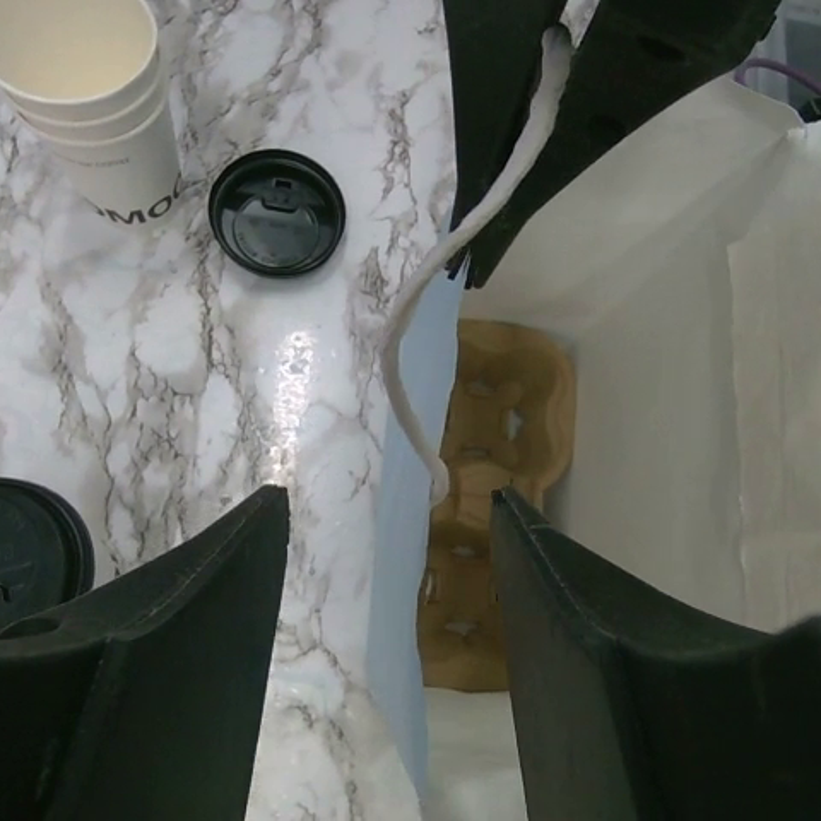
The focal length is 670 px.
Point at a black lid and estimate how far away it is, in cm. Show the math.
Location: (276, 204)
Edge pixels: (209, 213), (344, 213)
Span in pixels = 344 − 209 = 135 px
Actual span ≈ 9.2 cm
Depth = focal length × actual span ÷ span in pixels = 670 × 9.2 ÷ 135 = 45.7 cm
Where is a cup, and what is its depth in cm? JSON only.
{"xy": [74, 60], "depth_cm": 36.5}
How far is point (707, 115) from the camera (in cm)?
24.0
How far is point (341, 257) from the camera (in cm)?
48.2
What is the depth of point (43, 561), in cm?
28.9
